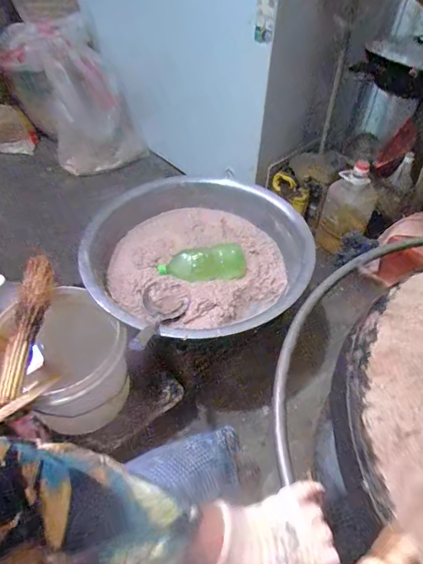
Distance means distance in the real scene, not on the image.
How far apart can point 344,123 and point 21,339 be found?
1.281 m

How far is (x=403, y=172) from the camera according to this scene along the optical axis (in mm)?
1267

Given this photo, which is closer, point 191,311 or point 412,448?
point 412,448

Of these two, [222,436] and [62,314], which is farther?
[62,314]

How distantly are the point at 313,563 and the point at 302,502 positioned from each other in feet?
0.199

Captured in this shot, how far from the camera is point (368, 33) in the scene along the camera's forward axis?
1153 mm

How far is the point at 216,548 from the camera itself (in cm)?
37.4

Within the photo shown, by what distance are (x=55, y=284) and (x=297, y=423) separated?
74.8 cm

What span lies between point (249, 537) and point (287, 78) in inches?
49.57

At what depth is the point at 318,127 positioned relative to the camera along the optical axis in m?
1.394

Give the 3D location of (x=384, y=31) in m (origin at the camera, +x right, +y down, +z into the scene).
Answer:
(0.517, -0.749, 1.177)

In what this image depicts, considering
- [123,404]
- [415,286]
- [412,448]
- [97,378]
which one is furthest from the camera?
[123,404]

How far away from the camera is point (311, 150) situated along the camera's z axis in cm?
147.2

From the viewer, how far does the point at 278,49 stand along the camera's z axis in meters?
1.143

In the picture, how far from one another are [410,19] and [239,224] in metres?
0.916

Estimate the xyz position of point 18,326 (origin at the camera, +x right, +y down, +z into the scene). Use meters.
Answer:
(-0.376, 0.088, 0.749)

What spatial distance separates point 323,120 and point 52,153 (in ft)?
5.792

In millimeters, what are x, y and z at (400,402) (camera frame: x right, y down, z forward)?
(249, 160, 496)

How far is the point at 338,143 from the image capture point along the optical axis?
4.909 ft

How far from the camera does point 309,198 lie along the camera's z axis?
139.4 cm

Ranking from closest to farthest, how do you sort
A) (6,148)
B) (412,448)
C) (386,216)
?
1. (412,448)
2. (386,216)
3. (6,148)

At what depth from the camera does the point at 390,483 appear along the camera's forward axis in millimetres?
438
